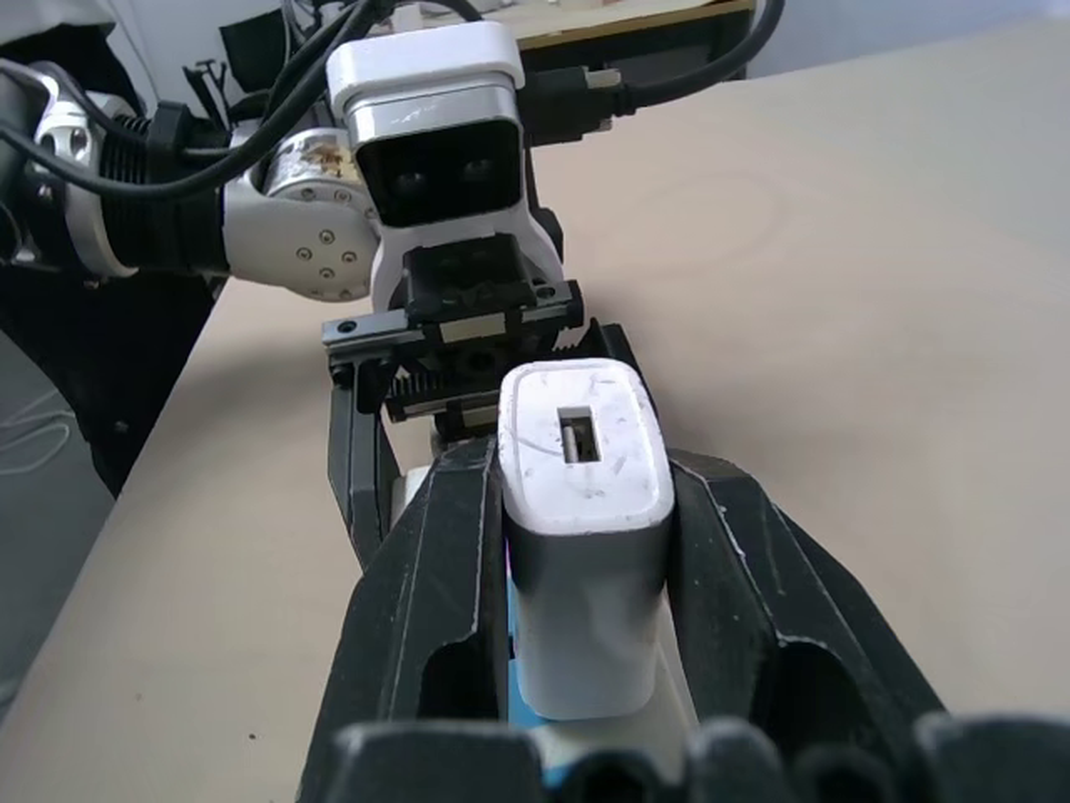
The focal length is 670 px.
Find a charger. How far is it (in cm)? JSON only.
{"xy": [585, 501], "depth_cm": 8.4}
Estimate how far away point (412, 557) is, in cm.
6.9
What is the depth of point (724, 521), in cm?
7.4
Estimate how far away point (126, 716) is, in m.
0.173
